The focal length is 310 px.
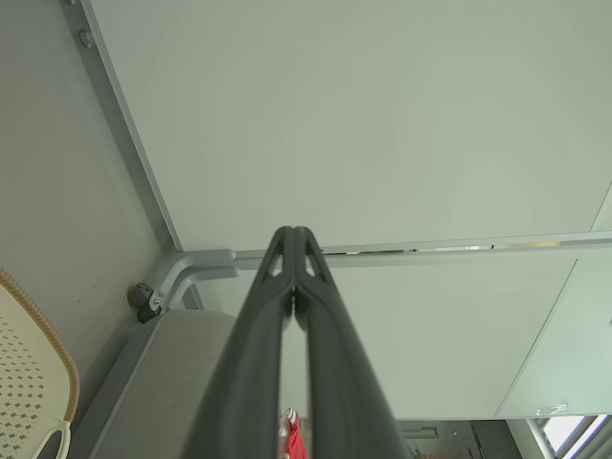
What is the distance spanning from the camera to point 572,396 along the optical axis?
4.232ft

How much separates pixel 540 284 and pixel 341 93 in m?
0.817

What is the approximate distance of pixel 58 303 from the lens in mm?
558

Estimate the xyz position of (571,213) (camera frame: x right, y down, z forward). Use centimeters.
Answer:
(68.2, -4.2, 82.0)

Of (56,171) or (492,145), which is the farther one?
(492,145)

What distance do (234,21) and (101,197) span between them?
0.484 meters

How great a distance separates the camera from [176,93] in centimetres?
65.6

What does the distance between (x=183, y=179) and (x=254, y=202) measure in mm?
193

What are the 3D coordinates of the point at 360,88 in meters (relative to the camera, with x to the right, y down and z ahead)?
(0.116, -0.296, 0.650)

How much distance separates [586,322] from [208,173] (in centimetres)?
125.6

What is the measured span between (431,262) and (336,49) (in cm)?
62.5

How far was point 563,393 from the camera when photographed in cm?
127.2

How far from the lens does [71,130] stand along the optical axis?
0.598 m

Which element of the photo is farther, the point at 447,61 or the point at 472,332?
the point at 472,332

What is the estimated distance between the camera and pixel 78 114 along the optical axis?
619mm

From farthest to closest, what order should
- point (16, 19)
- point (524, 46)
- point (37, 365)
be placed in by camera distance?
point (524, 46)
point (16, 19)
point (37, 365)

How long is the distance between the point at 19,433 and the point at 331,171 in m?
0.725

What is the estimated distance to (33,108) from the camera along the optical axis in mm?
513

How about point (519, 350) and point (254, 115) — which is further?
point (519, 350)

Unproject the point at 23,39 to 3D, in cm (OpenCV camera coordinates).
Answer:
(-50.4, -34.1, 48.9)

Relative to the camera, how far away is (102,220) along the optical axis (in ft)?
2.251

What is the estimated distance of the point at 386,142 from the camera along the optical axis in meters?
0.719

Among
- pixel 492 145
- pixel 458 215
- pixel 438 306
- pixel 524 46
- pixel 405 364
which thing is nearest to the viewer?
pixel 524 46
